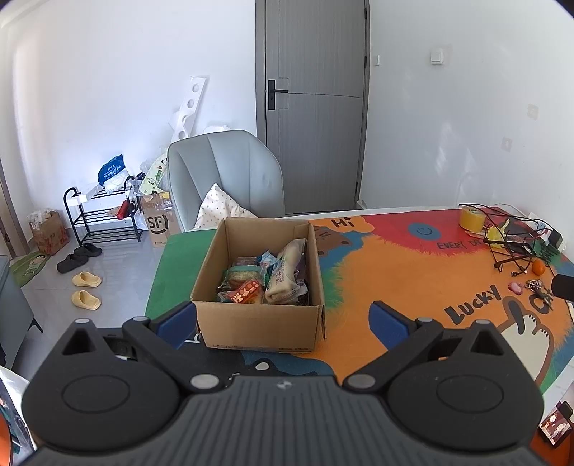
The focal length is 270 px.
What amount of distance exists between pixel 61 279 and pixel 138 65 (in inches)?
66.07

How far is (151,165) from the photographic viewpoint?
157.2cm

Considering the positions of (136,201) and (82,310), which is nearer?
(82,310)

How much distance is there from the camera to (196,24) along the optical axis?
133.8 cm

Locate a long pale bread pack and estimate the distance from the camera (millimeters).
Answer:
[283, 276], 357 millimeters

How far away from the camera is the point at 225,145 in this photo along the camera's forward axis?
0.98 meters

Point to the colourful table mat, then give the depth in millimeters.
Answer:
(395, 272), 490 millimeters

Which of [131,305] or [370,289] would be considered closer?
[370,289]

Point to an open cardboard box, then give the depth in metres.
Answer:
[258, 326], 0.301 metres

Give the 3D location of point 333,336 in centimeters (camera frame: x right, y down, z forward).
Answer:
(7.4, 14.0, 36.7)

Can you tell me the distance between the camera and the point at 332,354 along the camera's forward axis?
1.115 ft

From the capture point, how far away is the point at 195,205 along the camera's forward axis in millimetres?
888

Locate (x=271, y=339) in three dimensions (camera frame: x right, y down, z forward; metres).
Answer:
(-0.014, 0.123, 0.313)

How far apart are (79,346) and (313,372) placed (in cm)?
30.2

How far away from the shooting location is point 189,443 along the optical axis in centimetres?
3.8

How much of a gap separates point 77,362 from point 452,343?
125 millimetres

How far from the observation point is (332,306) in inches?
16.49

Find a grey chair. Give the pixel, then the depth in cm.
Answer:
(226, 176), 100.6 cm

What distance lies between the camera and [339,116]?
1895mm

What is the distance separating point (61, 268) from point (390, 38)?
2.91 m

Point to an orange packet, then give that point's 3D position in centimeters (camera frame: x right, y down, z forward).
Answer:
[246,293], at (-5.0, 7.3, 35.7)

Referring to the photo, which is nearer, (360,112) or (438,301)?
(438,301)
